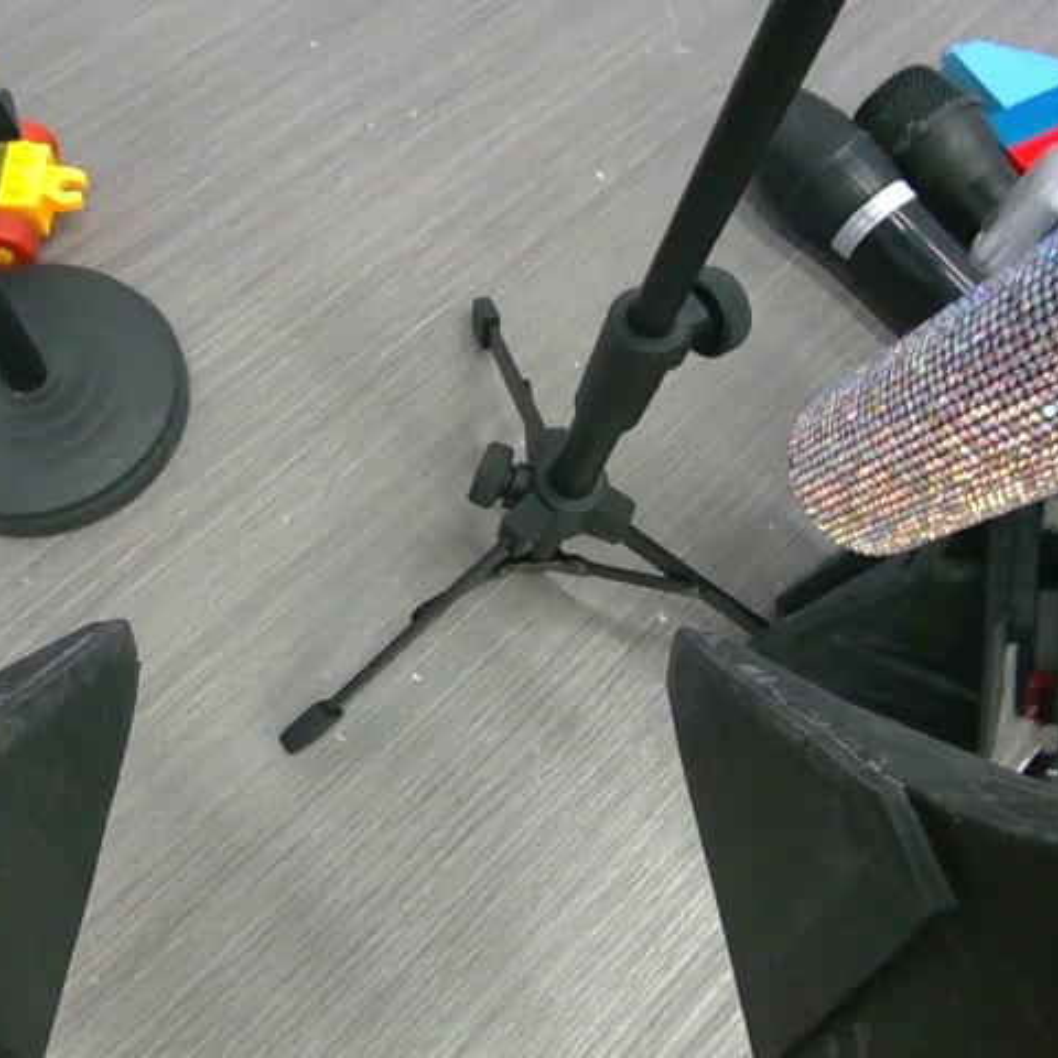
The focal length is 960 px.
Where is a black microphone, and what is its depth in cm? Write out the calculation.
Location: (920, 115)
Opposite edges: (906, 179), (984, 115)
Apparent span = sqrt((984 - 906)^2 + (179 - 115)^2) = 101 px
Real span: about 4.3 cm
Distance from the camera = focal length * real span / apparent span = 960 * 4.3 / 101 = 40.9 cm
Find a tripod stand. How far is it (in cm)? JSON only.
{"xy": [653, 336], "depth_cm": 21.6}
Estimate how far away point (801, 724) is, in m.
0.10
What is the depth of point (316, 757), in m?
0.33
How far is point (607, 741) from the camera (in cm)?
33.6
